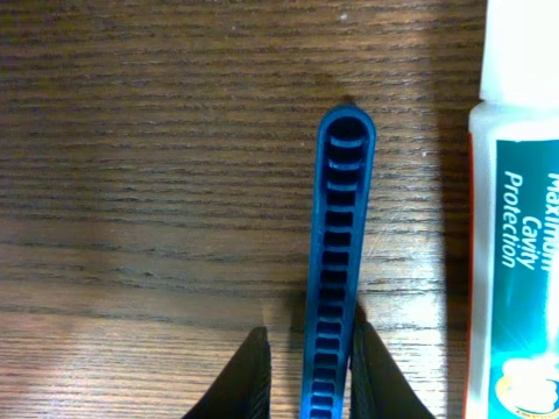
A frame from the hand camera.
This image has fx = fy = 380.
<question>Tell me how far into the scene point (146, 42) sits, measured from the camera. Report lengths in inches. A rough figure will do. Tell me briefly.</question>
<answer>Looking through the camera, point (146, 42) is about 3 inches away.</answer>
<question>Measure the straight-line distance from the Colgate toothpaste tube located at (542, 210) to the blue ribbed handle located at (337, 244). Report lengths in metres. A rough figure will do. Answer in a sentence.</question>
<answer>From the Colgate toothpaste tube located at (542, 210) to the blue ribbed handle located at (337, 244) it is 0.04 metres.</answer>
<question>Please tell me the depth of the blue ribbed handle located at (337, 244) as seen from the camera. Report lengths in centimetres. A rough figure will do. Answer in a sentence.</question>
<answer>The camera sees the blue ribbed handle located at (337, 244) at a depth of 8 centimetres.</answer>
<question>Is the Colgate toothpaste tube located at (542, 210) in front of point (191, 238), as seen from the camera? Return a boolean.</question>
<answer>true</answer>
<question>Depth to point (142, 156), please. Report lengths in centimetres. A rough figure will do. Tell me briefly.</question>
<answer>Point (142, 156) appears at a camera distance of 9 centimetres.</answer>
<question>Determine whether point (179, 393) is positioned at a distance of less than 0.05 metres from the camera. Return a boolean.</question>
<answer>false</answer>
